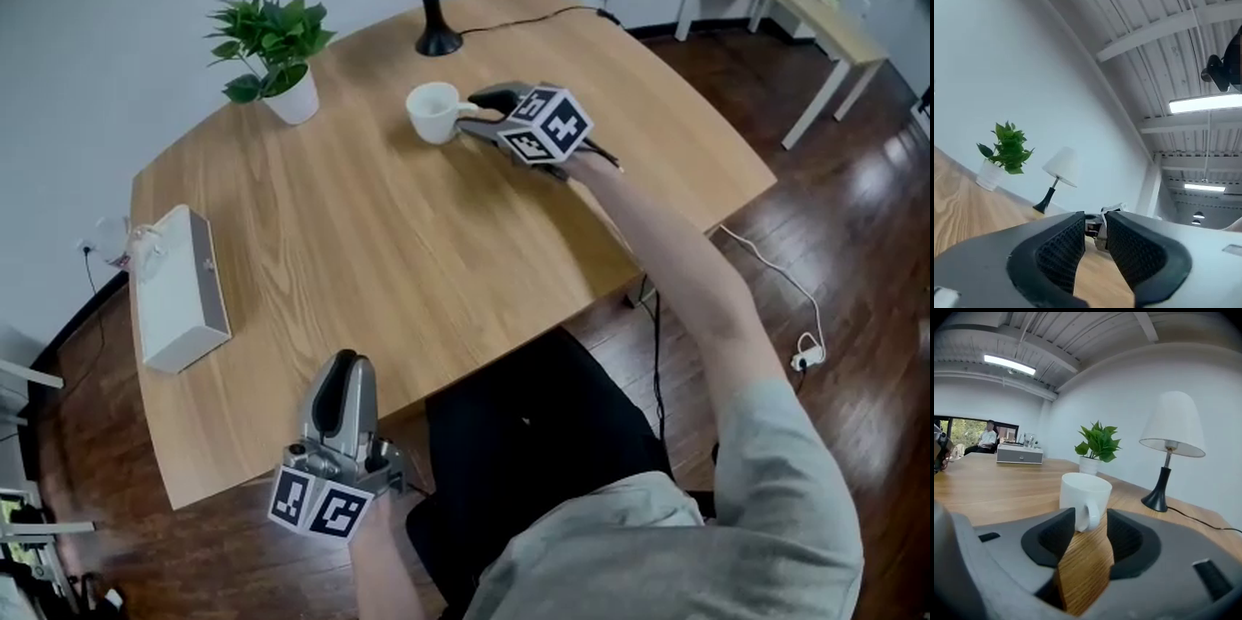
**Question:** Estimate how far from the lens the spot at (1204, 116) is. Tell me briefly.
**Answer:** The spot at (1204, 116) sits about 186 cm away.

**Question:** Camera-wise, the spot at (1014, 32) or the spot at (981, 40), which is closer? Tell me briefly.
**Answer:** It's the spot at (981, 40).

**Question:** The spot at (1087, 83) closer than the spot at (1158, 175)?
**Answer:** yes

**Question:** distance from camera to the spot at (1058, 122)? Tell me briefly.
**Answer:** Around 147 cm.

